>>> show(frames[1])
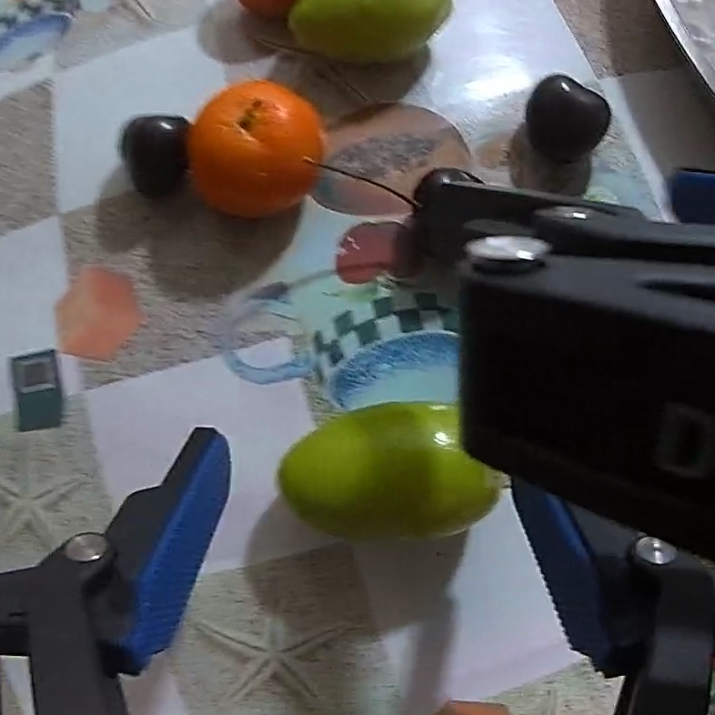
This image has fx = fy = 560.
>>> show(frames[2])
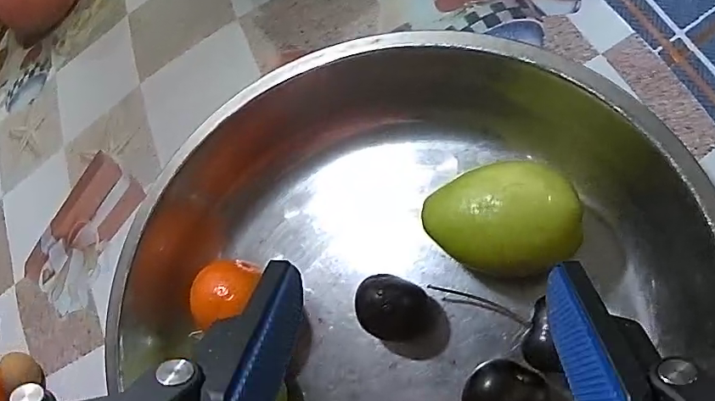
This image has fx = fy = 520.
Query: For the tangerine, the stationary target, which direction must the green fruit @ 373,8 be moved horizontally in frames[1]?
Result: Left
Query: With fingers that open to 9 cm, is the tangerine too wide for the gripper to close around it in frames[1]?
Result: No
